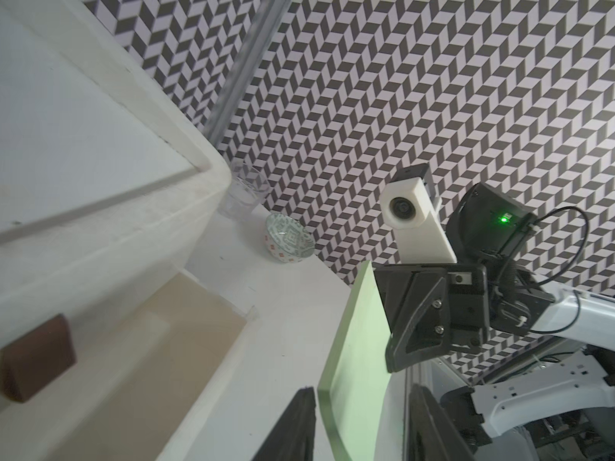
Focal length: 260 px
The point at (118,360) or the point at (75,433): which one is nearer the camera? The point at (75,433).
The point at (148,325) or the point at (243,266): which one is nearer the camera? The point at (148,325).
The point at (394,343) or the point at (569,301): which one is nearer the camera? The point at (394,343).
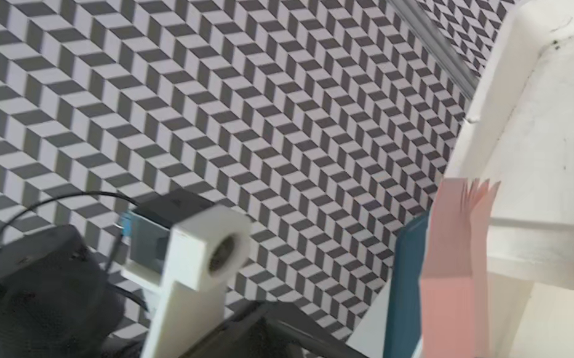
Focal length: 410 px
The point at (427,112) or the point at (22,131): which one is nearer the camera? The point at (22,131).
The point at (87,37) or the point at (448,82): which one is nearer the camera? The point at (87,37).
The point at (50,41) or the point at (391,72): which one is nearer the camera? The point at (50,41).
